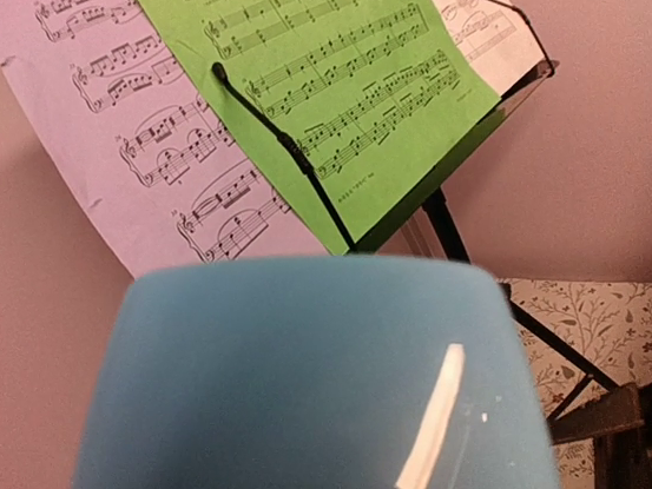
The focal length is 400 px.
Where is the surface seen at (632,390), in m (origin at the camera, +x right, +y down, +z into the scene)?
(0.146, 0.071, 0.145)

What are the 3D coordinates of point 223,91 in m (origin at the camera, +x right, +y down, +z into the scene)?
(-0.054, -0.080, 0.196)

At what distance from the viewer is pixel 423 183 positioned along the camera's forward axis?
236 millimetres

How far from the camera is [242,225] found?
188mm

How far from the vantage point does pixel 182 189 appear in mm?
179

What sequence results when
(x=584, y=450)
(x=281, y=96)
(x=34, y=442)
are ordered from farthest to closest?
(x=34, y=442) > (x=584, y=450) > (x=281, y=96)

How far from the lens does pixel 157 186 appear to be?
0.173m

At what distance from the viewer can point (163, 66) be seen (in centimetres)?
18.0

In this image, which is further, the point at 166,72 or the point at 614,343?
the point at 614,343

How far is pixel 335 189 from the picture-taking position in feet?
0.693

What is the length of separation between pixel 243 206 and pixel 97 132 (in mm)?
80

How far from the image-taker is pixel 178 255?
0.171 metres

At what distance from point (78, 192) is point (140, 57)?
77mm

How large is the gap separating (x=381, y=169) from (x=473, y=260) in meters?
0.748

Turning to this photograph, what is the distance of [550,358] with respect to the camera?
1.849 ft

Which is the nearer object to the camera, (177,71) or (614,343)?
(177,71)

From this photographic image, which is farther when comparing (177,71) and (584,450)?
(584,450)

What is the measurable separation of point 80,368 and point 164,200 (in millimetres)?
535

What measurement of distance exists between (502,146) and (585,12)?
0.296 metres

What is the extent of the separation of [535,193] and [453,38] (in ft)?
1.623

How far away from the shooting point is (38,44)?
144 mm

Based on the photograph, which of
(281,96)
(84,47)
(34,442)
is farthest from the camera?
(34,442)

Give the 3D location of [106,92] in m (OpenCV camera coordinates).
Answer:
(-0.106, -0.073, 0.164)
